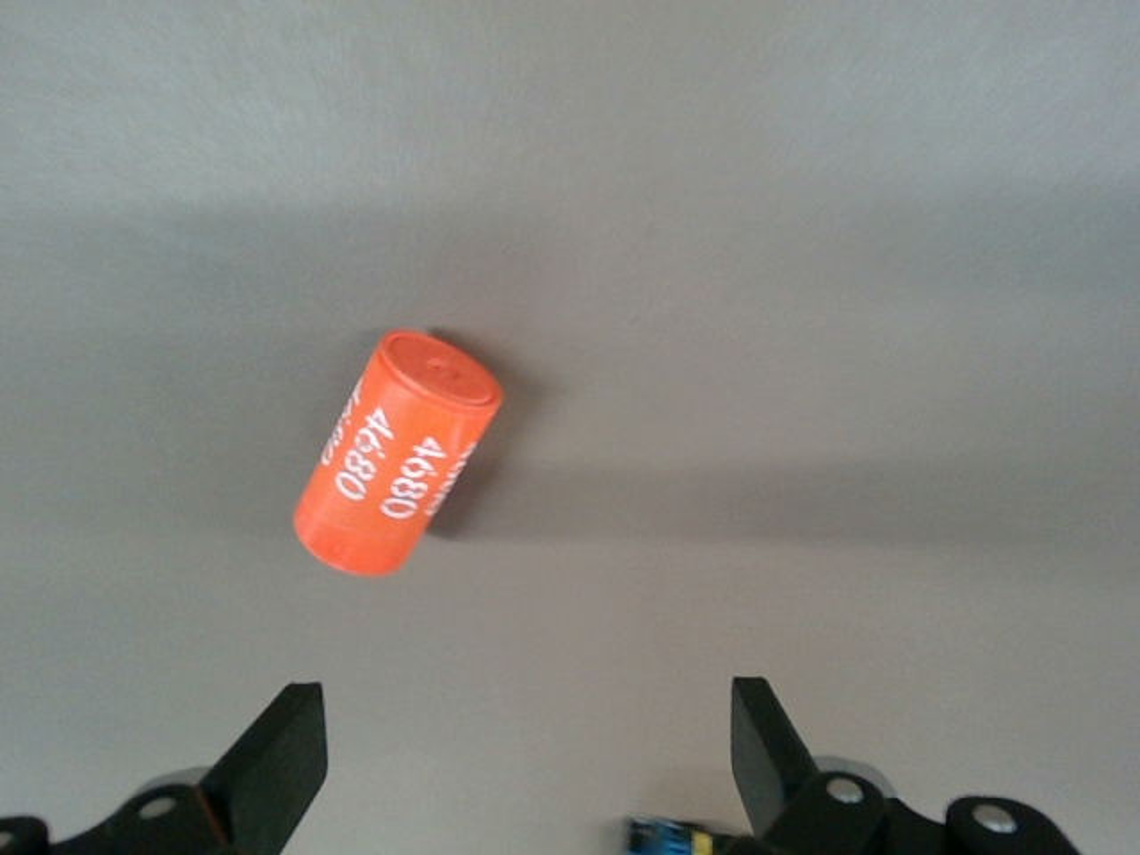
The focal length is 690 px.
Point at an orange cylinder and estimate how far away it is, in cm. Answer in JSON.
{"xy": [421, 405], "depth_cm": 21.9}
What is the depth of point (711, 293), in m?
0.241
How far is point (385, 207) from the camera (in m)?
0.240
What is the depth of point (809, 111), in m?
0.217
